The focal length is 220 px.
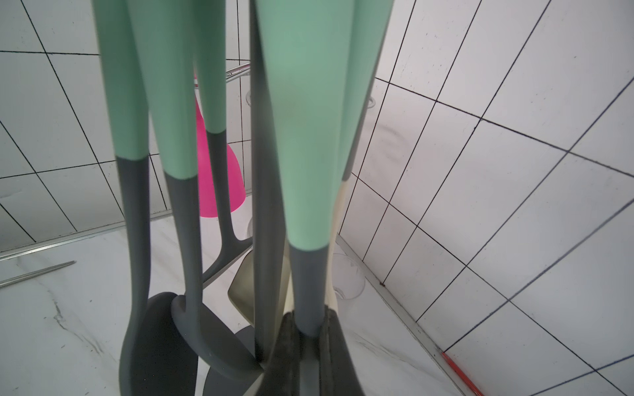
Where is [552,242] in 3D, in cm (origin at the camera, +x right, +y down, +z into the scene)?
(24.7, 4.2, 22.3)

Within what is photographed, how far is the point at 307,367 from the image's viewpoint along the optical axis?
7.8cm

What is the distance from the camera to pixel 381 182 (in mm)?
386

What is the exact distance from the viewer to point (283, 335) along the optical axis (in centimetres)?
7.8

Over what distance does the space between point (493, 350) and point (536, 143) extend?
9.87 inches

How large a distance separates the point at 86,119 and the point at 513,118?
60.9cm

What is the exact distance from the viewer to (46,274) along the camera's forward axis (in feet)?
1.136

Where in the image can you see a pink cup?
(234,181)

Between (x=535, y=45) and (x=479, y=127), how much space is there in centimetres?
7.6

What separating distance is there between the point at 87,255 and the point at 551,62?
656mm

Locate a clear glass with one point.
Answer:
(346,277)

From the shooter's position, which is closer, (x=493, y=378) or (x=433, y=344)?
(x=493, y=378)

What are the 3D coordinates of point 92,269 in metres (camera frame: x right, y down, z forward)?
(-0.352, 0.109, 0.361)

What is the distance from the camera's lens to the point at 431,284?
0.348 m

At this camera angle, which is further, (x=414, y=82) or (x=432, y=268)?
(x=432, y=268)

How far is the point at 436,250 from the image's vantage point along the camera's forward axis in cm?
32.9

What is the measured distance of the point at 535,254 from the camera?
0.237 meters

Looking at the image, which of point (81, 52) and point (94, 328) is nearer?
point (94, 328)

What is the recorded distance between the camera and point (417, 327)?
0.376 meters
